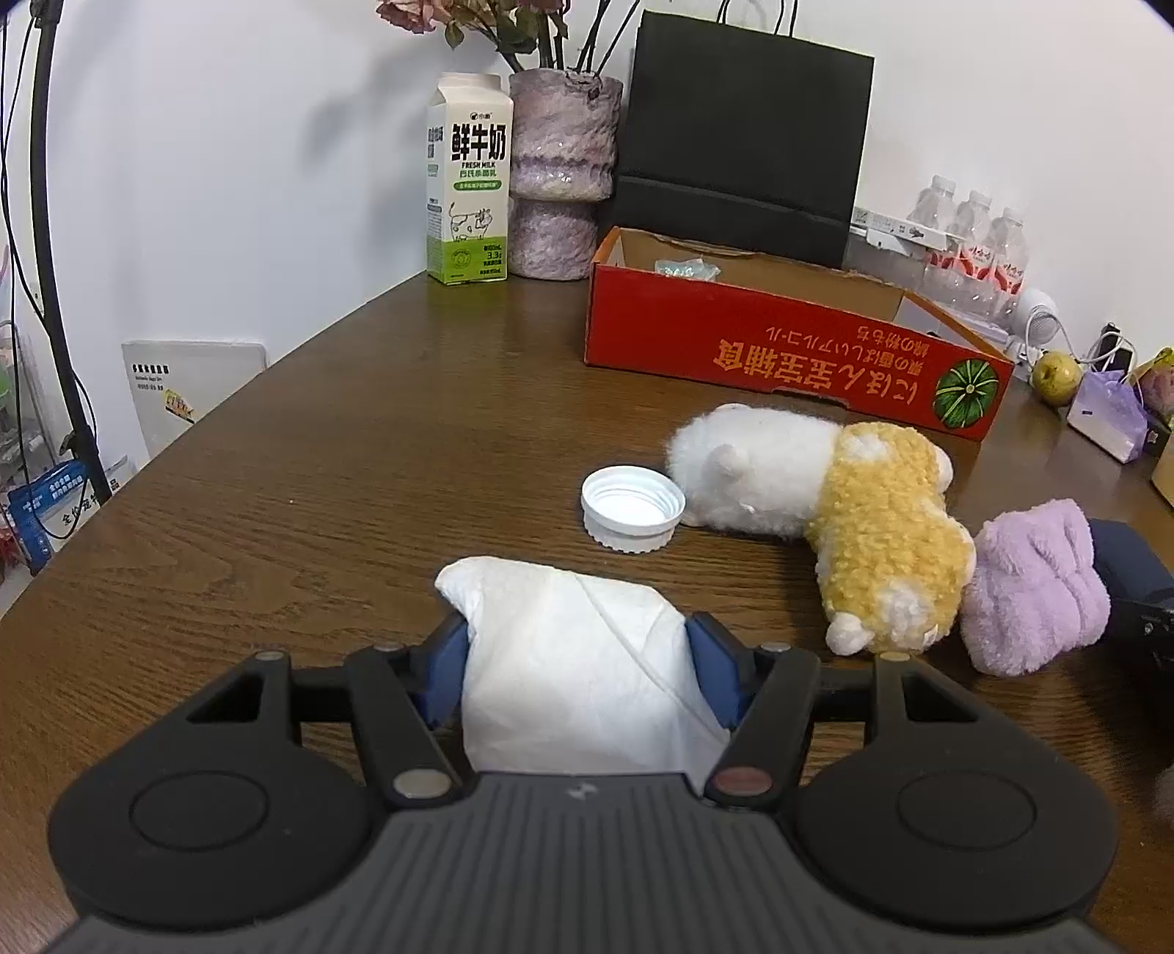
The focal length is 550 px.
1. What distance is the white folded tissue from the camera at?
[A] 0.14 m
[B] 0.08 m
[C] 0.04 m
[D] 0.02 m
A
2. The white bottle cap: how wide?
[A] 0.04 m
[B] 0.02 m
A
3. Do you think the white bottle cap or the milk carton is closer to the camera?
[A] the white bottle cap
[B] the milk carton
A
